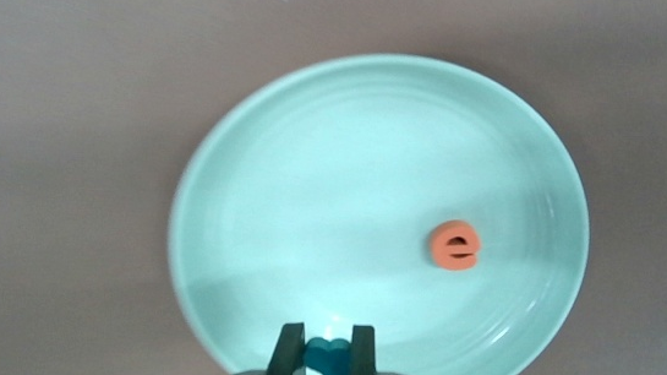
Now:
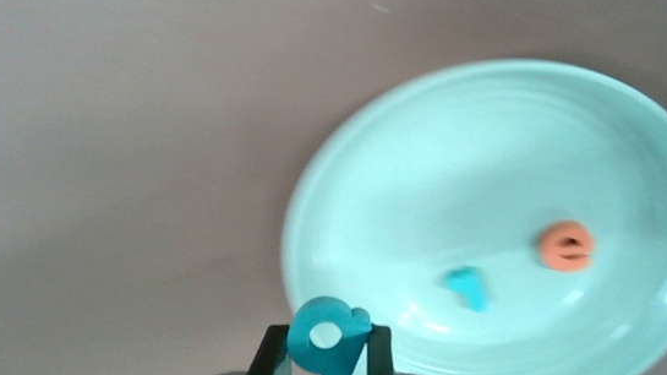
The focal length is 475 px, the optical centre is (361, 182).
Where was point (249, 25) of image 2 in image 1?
[143, 1]
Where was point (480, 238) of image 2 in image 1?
[373, 234]
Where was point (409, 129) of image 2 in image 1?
[303, 119]
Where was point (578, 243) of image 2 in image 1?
[466, 242]
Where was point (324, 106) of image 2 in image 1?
[220, 91]
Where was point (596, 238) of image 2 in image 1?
[483, 238]
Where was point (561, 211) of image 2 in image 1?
[450, 210]
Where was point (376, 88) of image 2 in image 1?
[272, 77]
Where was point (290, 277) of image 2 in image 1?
[174, 265]
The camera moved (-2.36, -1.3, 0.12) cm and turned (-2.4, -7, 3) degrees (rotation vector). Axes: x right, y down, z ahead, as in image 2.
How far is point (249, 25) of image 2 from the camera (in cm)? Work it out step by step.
Same point in image 1: (143, 1)
Lens distortion: small
Corrected for the turn = (143, 1) rotated by (2.4, 7, -3) degrees = (198, -3)
Disparity in x = 198 - 249 = -51 px
Pixels from centre = 198 - 361 = -163 px
Depth = (focal length × move right - pixels from centre × move ahead) / disparity = (475 × (-2.36) - (-163) × 0.12) / (-51) = (-1121 - (-19.56)) / (-51) = -1101.44 / (-51) = 21.6 cm
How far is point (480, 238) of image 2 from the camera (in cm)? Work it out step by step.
Same point in image 1: (373, 234)
Lens distortion: small
Corrected for the turn = (373, 234) rotated by (2.4, 7, -3) degrees = (434, 212)
Disparity in x = 434 - 480 = -46 px
Pixels from centre = 434 - 361 = 73 px
Depth = (focal length × move right - pixels from centre × move ahead) / disparity = (475 × (-2.36) - 73 × 0.12) / (-46) = (-1121 - 8.76) / (-46) = -1129.76 / (-46) = 24.6 cm
